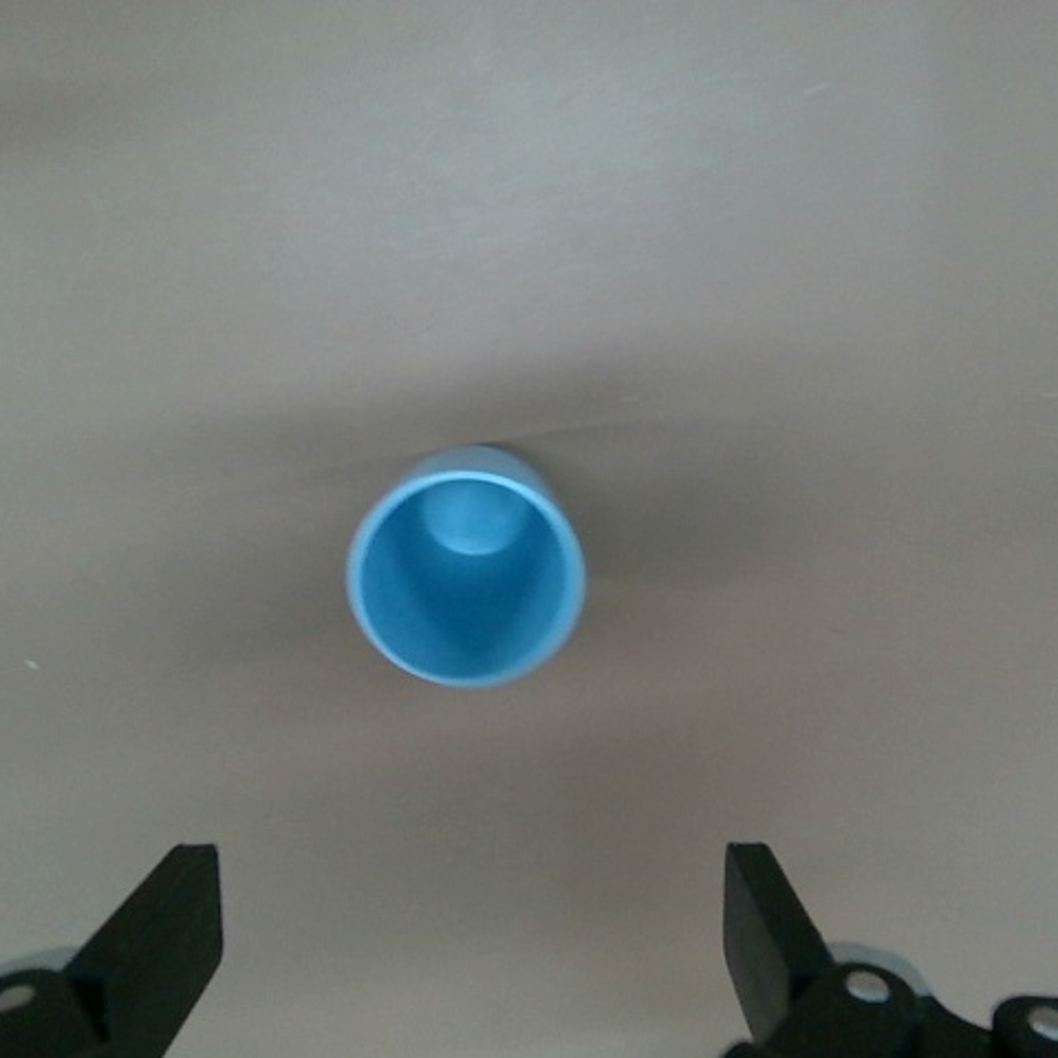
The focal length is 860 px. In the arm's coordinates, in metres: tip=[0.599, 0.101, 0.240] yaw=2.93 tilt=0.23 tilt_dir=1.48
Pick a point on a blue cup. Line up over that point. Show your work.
Blue cup: pixel (466, 567)
Going straight down, the gripper lands at: (489, 512)
Offset right in the image: about -0.011 m
Offset up in the image: about -0.024 m
Image right, in the arm's axes = (cos(yaw), sin(yaw)) = (cos(2.93), sin(2.93)) = (-0.978, 0.210)
Image up, in the arm's axes = (-sin(yaw), cos(yaw)) = (-0.210, -0.978)
Move = offset right * image right + offset up * image up = -0.011 * (-0.978, 0.210) + (-0.024) * (-0.210, -0.978) = (0.016, 0.021) m
Target = tip + move = (0.599, 0.101) + (0.016, 0.021) = (0.615, 0.122) m
Distance to move = sqrt(0.016^2 + 0.021^2) = 0.026 m
Already lined up (within 0.02 m)? 0.026 >= 0.02, so no
